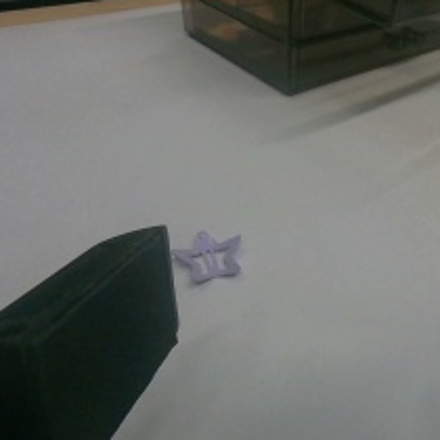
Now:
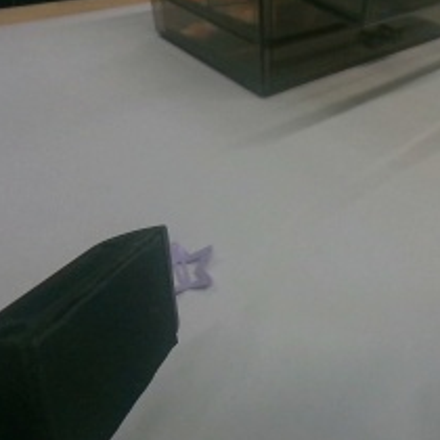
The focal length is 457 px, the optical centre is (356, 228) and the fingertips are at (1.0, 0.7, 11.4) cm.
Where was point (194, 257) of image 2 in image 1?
[223, 246]
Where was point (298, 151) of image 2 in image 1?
[322, 149]
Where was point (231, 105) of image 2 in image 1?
[255, 103]
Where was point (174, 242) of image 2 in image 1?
[203, 232]
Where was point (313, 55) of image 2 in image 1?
[338, 56]
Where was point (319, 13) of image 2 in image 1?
[348, 13]
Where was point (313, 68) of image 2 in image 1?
[339, 68]
